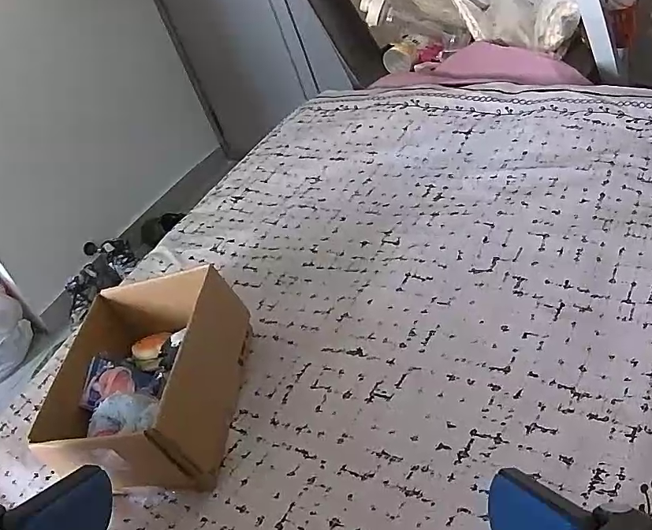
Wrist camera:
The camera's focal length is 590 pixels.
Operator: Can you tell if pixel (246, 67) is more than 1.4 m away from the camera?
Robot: yes
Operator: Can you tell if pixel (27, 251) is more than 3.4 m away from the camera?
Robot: no
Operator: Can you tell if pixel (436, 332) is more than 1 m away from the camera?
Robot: no
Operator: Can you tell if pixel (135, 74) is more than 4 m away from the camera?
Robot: no
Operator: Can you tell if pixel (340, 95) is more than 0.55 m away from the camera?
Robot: yes
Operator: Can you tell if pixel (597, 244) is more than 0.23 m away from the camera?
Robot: yes
